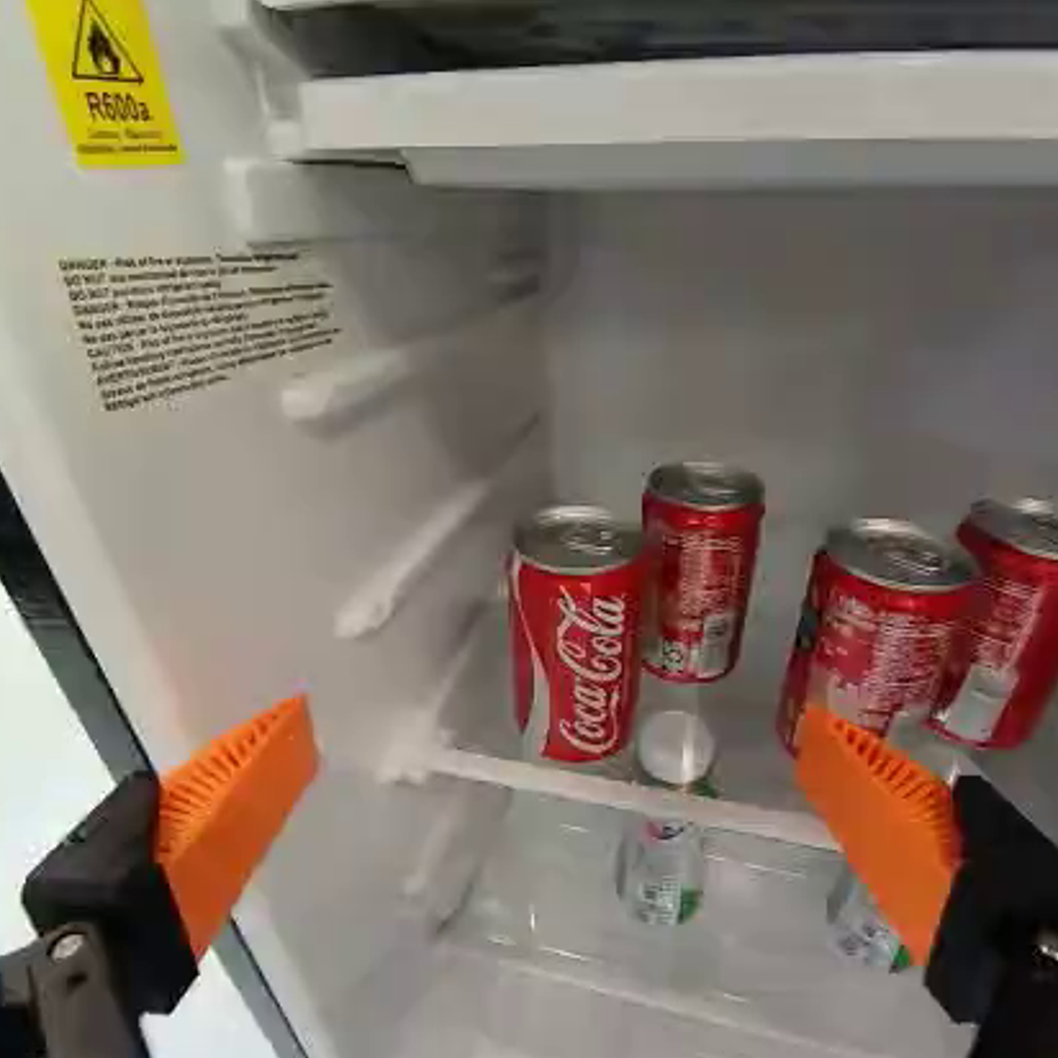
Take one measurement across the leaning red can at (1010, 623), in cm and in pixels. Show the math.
Actual size ≈ 10.9 cm
Opposite edges: (968, 745), (1051, 507)
Apparent size = √((1051 - 968)² + (745 - 507)²) = 252 px
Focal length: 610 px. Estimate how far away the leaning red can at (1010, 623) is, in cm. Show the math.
Distance = focal length × actual size / apparent size = 610 × 10.9 / 252 = 26.4 cm
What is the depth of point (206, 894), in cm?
12.5
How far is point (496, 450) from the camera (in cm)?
36.2
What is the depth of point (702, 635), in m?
0.302
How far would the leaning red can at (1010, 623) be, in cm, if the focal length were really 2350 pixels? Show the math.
Distance = focal length × actual size / apparent size = 2350 × 10.9 / 252 = 101.6 cm
